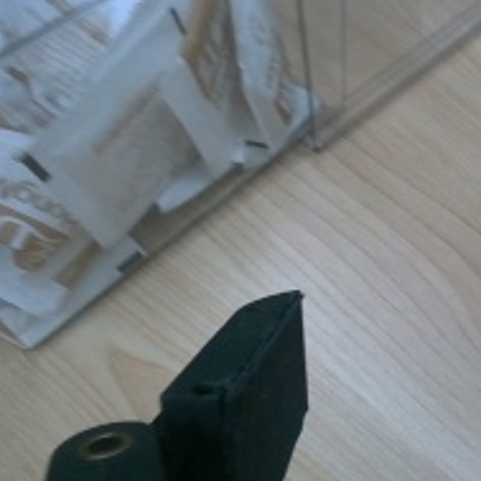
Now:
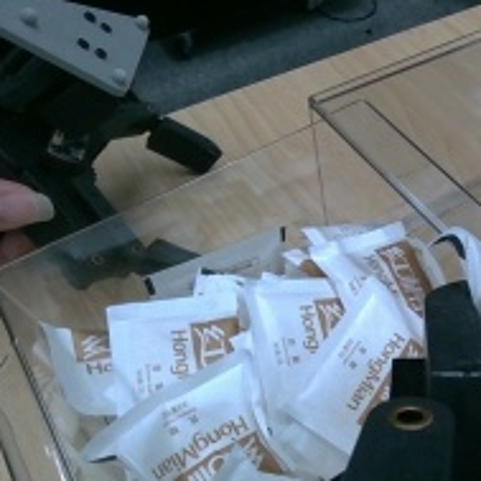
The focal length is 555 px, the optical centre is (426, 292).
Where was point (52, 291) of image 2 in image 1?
out of view
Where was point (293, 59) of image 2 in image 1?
out of view
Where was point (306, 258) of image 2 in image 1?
out of view
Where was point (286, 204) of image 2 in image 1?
out of view
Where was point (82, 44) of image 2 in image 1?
moved
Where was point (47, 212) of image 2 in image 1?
out of view
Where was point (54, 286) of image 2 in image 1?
out of view
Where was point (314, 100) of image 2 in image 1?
out of view
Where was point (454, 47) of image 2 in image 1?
out of view
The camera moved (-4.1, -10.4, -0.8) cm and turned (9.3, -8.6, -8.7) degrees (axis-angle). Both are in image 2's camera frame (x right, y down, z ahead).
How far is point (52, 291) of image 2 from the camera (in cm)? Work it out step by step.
Match in image 1: out of view, so can't triangulate
Depth ≈ 21.8 cm
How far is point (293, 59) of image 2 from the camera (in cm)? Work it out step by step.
Match in image 1: out of view, so can't triangulate
Depth ≈ 143.4 cm
